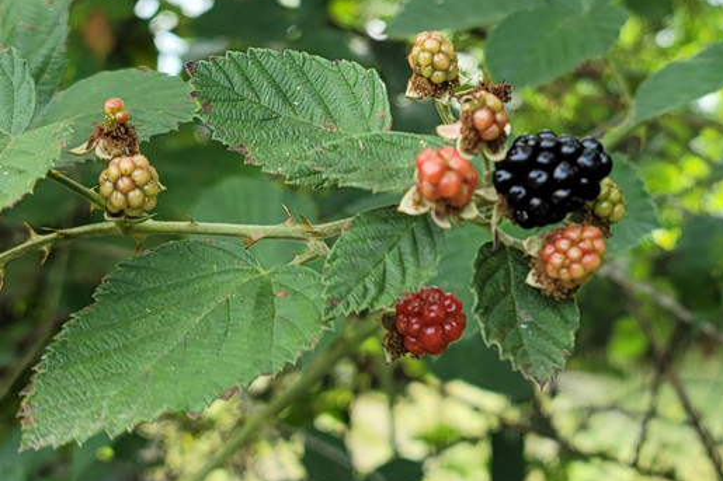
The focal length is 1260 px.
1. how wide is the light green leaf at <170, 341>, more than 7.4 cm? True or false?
False.
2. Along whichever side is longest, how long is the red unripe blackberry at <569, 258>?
1.6 cm.
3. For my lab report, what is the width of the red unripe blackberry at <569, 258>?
1.1 cm.
